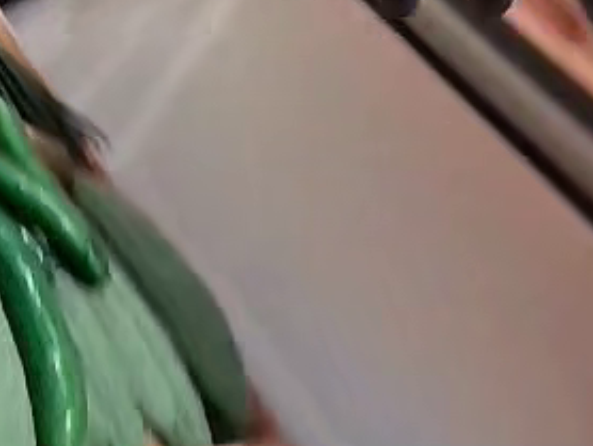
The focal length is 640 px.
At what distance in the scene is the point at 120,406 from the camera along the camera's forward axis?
46.4 cm

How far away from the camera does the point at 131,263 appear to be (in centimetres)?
55.4

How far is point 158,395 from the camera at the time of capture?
19.50 inches

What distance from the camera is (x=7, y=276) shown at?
1.493 ft

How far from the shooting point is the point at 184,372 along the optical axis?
1.727 feet

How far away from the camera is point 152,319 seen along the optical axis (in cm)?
53.4

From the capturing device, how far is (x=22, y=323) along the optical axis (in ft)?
1.44

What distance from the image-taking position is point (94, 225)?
56.2 cm

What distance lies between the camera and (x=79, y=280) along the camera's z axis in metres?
0.51

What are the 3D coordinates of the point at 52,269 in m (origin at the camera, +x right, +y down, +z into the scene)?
(-0.154, 0.028, 0.492)
